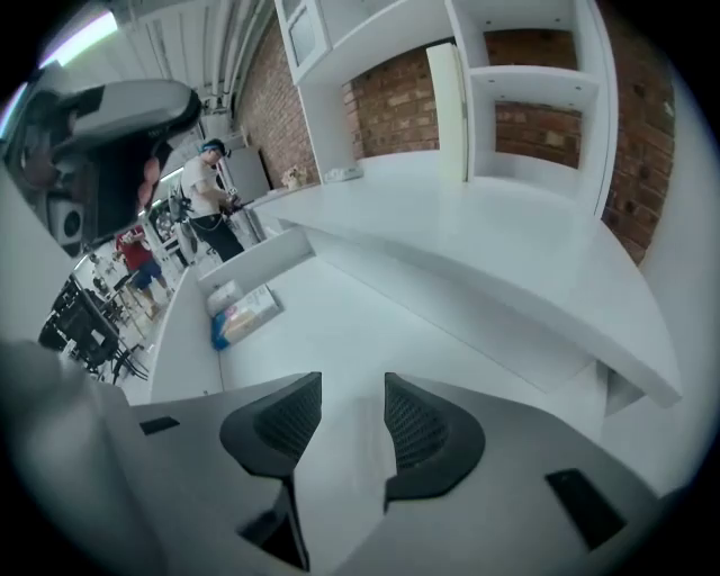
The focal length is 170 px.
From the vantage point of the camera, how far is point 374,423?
0.417 ft

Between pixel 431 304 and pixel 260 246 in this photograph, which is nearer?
pixel 431 304

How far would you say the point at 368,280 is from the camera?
26.9 cm

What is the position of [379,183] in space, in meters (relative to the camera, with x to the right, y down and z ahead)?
(0.059, -0.292, 0.426)

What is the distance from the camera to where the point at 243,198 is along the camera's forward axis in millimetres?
1980

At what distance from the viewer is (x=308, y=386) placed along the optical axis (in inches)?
3.68

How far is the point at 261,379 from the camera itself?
0.181 meters

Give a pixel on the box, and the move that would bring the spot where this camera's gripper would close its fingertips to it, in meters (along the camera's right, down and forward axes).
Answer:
[250, 312], offset (-0.180, -0.013, 0.157)

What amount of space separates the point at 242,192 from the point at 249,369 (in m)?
2.718

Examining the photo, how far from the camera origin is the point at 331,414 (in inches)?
5.48

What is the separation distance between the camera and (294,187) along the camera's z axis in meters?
1.281

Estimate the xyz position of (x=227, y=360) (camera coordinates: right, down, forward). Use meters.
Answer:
(-0.199, 0.109, 0.211)

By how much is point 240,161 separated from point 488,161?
2794 millimetres

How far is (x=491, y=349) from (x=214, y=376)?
0.332 m

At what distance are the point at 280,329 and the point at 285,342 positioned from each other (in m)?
0.032

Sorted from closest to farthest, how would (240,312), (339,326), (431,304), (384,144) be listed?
(431,304)
(339,326)
(240,312)
(384,144)

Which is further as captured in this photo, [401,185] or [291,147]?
[291,147]

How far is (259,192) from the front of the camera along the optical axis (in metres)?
2.080
